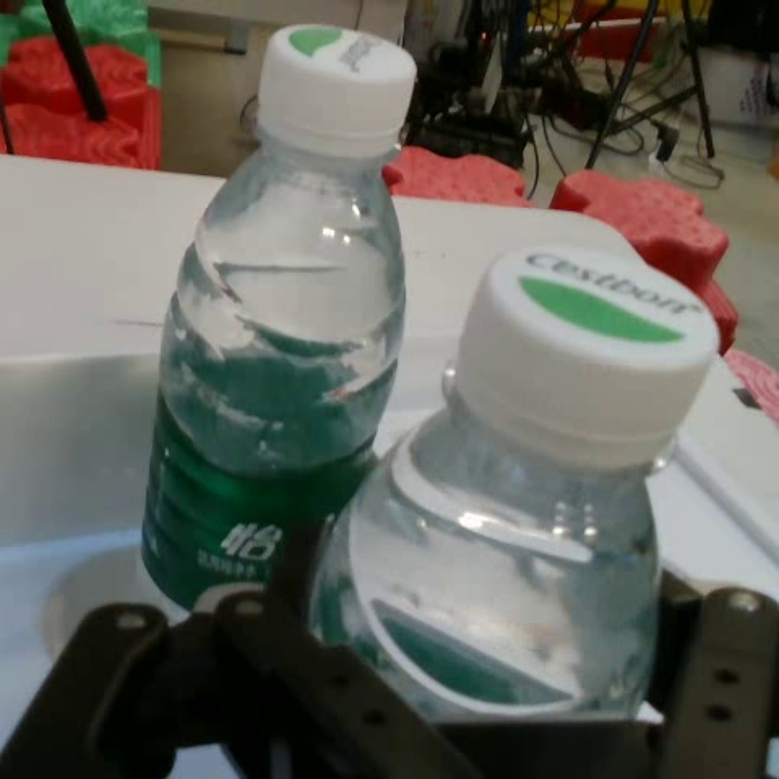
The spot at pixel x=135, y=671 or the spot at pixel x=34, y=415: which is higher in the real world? spot at pixel x=135, y=671
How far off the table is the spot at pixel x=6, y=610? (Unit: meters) 0.000
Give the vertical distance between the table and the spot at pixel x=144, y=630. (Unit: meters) 0.146
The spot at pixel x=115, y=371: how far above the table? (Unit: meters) 0.073
